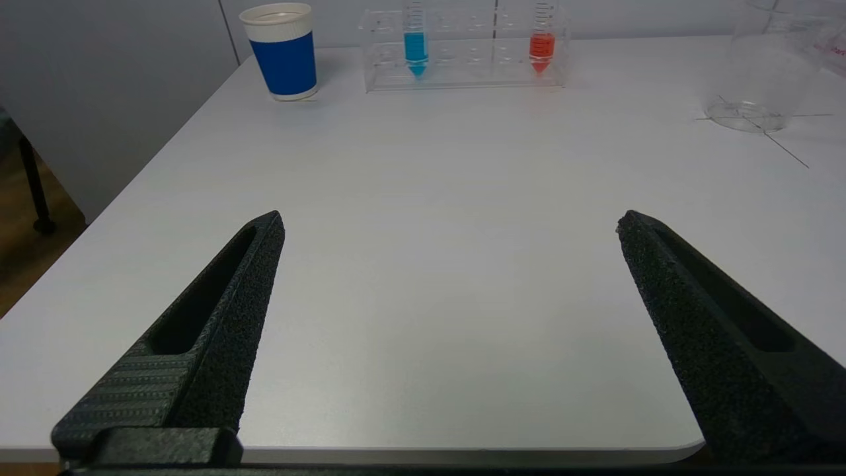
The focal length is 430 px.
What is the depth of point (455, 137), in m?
0.427
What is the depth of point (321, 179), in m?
0.379
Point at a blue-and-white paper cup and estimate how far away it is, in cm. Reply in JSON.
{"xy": [277, 22], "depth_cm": 44.7}
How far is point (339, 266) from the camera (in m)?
0.296
